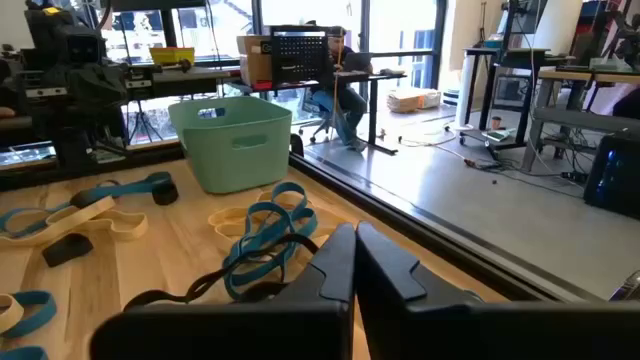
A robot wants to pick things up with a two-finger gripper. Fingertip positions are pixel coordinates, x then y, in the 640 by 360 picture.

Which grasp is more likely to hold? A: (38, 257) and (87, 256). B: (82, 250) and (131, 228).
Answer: A

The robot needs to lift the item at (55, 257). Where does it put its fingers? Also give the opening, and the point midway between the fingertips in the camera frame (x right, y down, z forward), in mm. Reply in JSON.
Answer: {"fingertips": [[32, 270], [96, 237]], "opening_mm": 72, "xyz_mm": [-315, 87, 389]}

